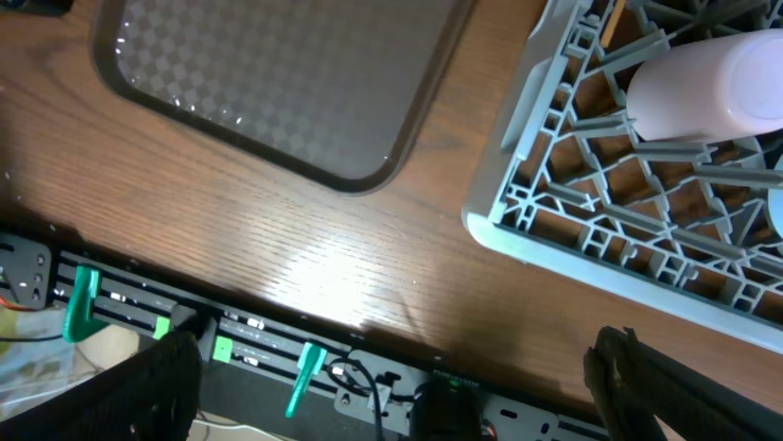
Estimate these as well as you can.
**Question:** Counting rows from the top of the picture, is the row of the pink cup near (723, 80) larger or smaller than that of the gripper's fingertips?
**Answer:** smaller

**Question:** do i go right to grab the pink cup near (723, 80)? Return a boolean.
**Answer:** true

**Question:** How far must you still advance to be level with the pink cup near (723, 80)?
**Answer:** about 6.6 inches

